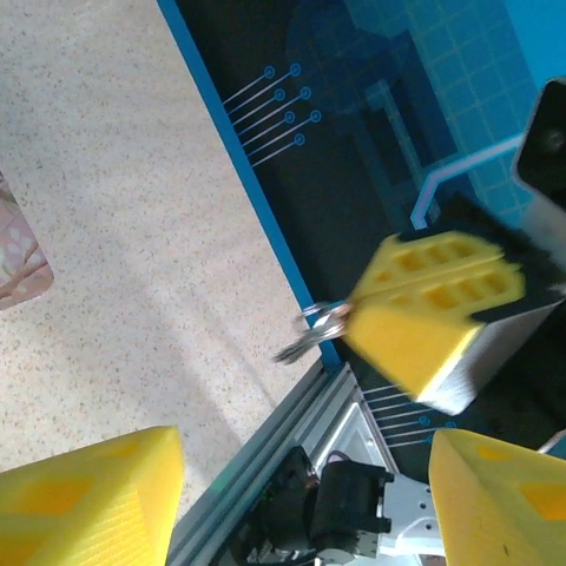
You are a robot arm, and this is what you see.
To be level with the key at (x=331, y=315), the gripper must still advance 2.3 inches.
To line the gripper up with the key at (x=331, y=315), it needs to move 0.3 inches right.
